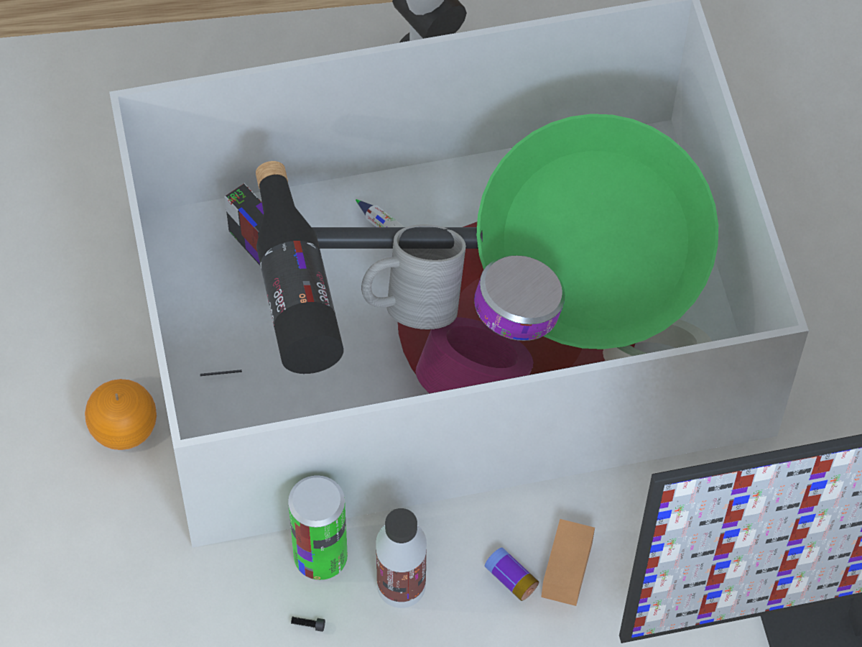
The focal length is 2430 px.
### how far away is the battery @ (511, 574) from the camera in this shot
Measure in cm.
The distance between the lens and the battery @ (511, 574) is 236 cm.

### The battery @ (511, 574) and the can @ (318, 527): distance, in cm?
The can @ (318, 527) lies at a distance from the battery @ (511, 574) of about 21 cm.

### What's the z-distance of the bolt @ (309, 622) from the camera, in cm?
Measured from the camera, the bolt @ (309, 622) is 235 cm away.

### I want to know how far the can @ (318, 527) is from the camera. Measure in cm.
In this image, the depth of the can @ (318, 527) is roughly 227 cm.

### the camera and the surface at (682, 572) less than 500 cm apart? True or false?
true

